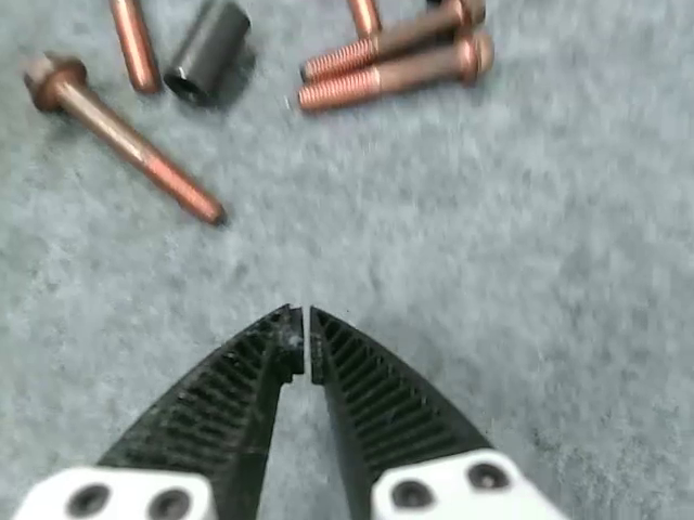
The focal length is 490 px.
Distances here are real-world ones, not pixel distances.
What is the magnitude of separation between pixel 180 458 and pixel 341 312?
0.277ft

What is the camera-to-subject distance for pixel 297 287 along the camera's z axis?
0.533 feet

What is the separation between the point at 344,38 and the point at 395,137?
4.5cm

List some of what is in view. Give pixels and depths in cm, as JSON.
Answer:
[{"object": "bolt", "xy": [133, 146], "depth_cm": 15.7}]

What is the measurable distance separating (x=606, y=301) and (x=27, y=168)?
0.202 metres

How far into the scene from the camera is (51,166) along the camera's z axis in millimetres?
164

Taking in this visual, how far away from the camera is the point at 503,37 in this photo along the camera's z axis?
19.9 cm

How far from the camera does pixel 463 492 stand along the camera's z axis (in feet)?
0.243

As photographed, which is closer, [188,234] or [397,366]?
[397,366]

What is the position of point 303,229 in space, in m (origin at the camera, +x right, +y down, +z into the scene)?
(-0.013, -0.008, 0.168)

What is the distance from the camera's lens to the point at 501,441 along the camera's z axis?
157 mm

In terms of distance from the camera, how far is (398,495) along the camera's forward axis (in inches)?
2.96

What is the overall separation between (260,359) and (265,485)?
2.14 inches

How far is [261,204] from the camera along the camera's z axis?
0.169 meters

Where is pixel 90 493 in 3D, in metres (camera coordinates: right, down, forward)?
(-0.037, 0.036, 0.073)

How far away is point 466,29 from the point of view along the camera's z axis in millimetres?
176
